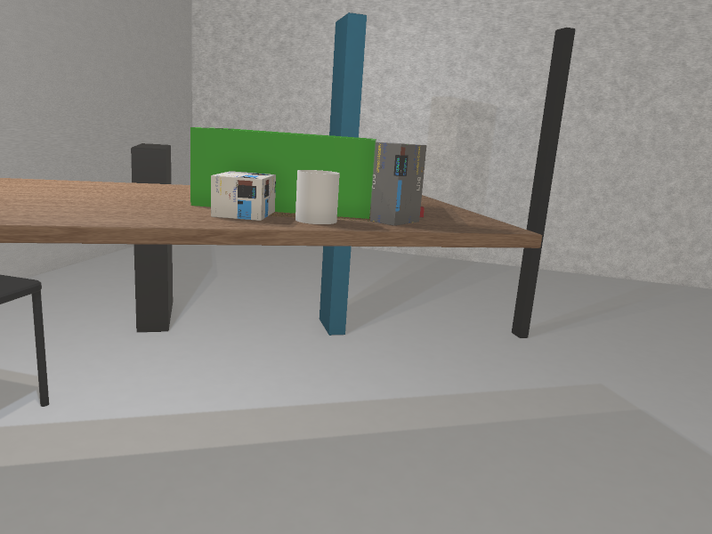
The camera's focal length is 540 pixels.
What distance separates the surface at [325, 186] from the camera (m)? Round it. Leave out the unit.
=> 1.08
What depth would a depth sensor at the camera report for the surface at [213, 213] (m)? Round it. Leave out the unit.
=> 1.09
Work out how far the mug near [317, 197] is from the camera's viewpoint. Answer in m. Round it. Leave out the unit.
=> 1.08
How far is the box near [397, 183] from me, looking through this camera (m)? Round it. Leave out the unit.
=> 1.12
Estimate depth: the surface at [500, 495]. Answer in m. Round it. Leave out the unit.
=> 1.64
